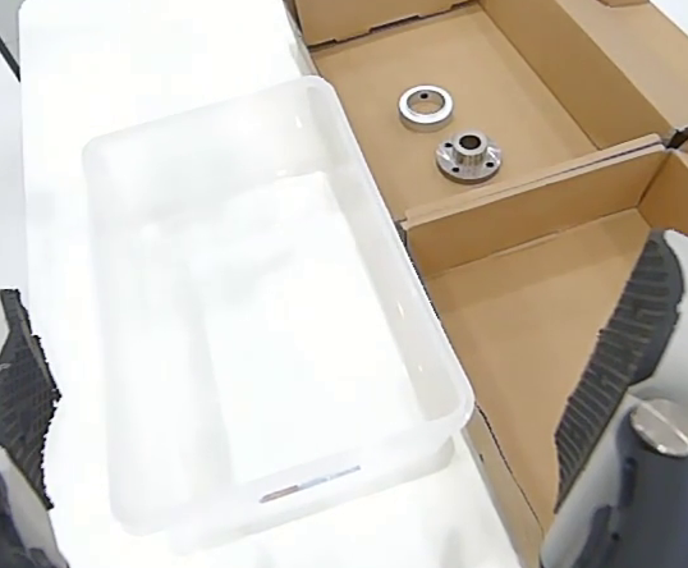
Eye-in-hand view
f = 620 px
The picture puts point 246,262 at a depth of 50.9 cm.
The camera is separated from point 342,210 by 52.1 cm.
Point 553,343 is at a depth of 44.3 cm.
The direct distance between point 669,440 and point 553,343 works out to 38.5 cm.
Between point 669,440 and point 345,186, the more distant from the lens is point 345,186.
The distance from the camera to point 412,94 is 57.6 cm.
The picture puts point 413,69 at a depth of 61.3 cm.
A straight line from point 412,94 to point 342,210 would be 14.5 cm long.
